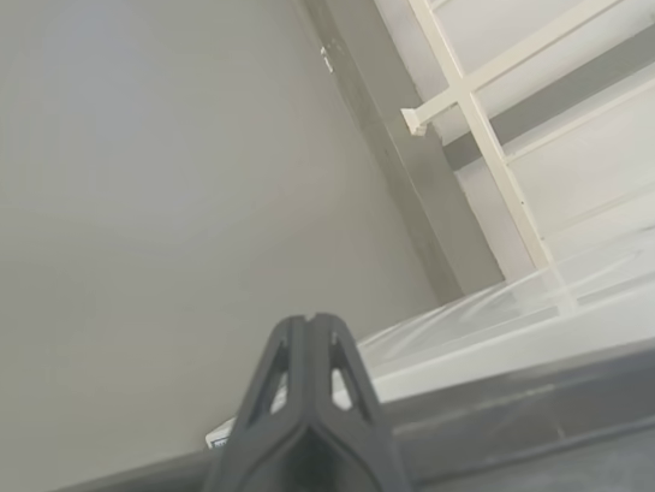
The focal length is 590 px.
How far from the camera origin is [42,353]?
0.605m

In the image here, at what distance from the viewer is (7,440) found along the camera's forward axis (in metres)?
0.550

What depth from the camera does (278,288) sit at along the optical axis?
859mm

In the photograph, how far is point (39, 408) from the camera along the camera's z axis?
58.2 cm

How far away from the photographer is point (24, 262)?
2.048 ft

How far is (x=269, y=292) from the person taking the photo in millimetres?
838

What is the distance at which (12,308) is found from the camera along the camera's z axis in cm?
59.9

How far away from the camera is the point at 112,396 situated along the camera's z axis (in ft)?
2.115

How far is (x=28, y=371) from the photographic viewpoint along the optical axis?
23.15 inches
